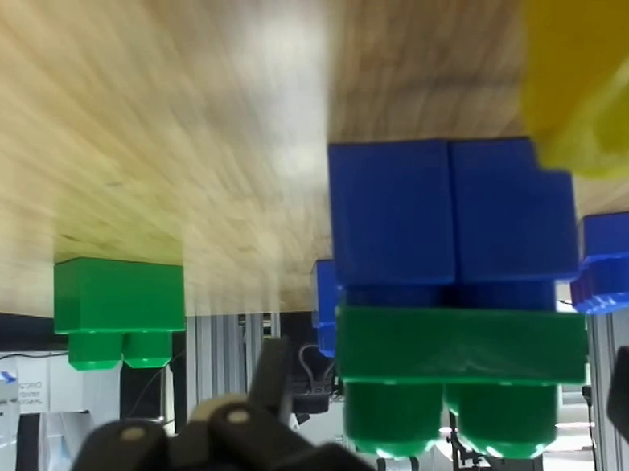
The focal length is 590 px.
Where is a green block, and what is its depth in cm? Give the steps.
Pixel: (118, 298)
Edge pixels: (54, 314), (183, 314)
Size in the image = 183 − 54 = 129 px
Actual size ≈ 6.6 cm
Distance from the camera = focal length × actual size / size in the image = 590 × 6.6 / 129 = 30.2 cm
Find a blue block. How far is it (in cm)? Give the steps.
Pixel: (390, 175)
Edge pixels: (388, 143), (396, 305)
Size in the image = √((396 − 388)² + (305 − 143)²) = 162 px
Actual size ≈ 4.0 cm
Distance from the camera = focal length × actual size / size in the image = 590 × 4.0 / 162 = 14.6 cm
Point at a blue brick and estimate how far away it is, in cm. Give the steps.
Pixel: (511, 198)
Edge pixels: (510, 140), (520, 309)
Size in the image = √((520 − 510)² + (309 − 140)²) = 169 px
Actual size ≈ 4.2 cm
Distance from the camera = focal length × actual size / size in the image = 590 × 4.2 / 169 = 14.7 cm
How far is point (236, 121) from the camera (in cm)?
12.9
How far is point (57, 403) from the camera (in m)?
1.129
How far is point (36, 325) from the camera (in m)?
0.932
